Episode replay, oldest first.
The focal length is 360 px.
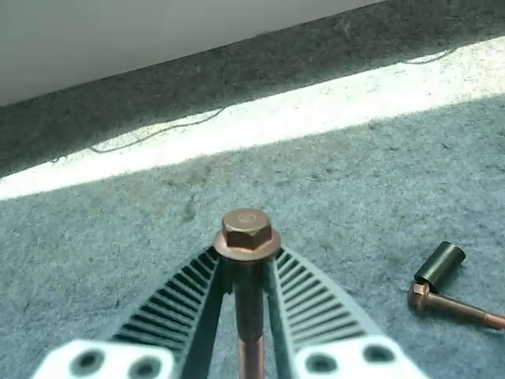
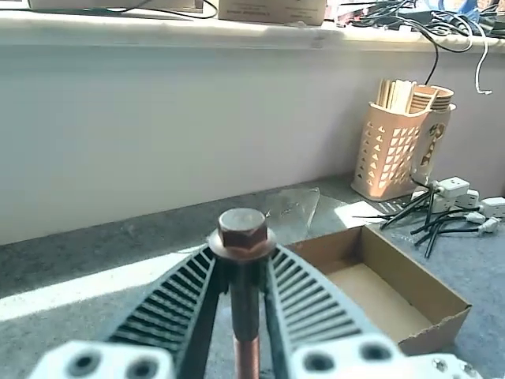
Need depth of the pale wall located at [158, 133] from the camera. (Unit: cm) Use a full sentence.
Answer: From the lens, the pale wall located at [158, 133] is about 49.0 centimeters away.
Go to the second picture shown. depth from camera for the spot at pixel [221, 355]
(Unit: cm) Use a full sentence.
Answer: The spot at pixel [221, 355] appears at a camera distance of 33.1 centimeters.
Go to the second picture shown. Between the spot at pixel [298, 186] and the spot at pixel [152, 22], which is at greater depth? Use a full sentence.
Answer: From the camera's viewpoint, the farther of the spot at pixel [298, 186] and the spot at pixel [152, 22] is the spot at pixel [298, 186].
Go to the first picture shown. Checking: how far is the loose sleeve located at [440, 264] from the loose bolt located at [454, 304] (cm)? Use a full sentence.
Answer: The distance of the loose sleeve located at [440, 264] from the loose bolt located at [454, 304] is about 2.7 centimeters.
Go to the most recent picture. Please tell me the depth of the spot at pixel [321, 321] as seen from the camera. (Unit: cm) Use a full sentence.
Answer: The camera is separated from the spot at pixel [321, 321] by 8.3 centimeters.
